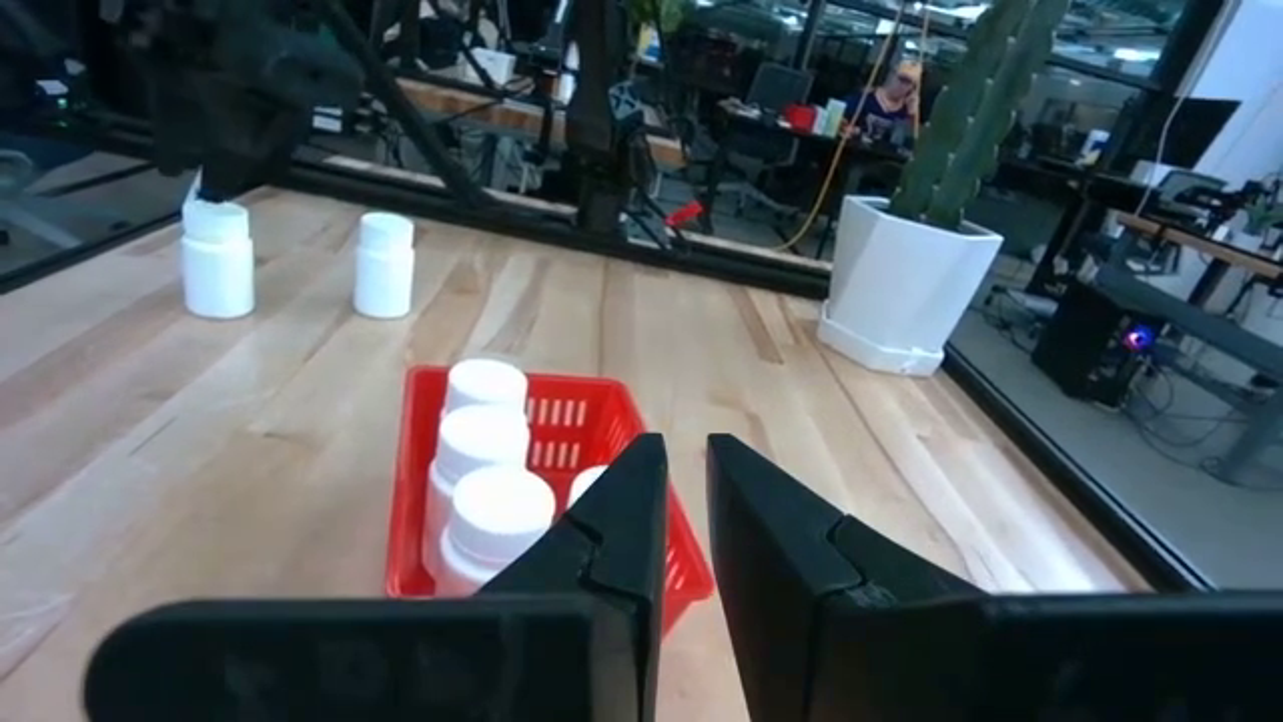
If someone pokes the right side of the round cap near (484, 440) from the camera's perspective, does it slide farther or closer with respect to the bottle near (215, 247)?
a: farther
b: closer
b
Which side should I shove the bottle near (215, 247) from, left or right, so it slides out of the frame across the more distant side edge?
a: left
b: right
a
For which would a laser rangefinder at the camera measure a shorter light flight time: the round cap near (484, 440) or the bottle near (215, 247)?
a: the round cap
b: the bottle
a
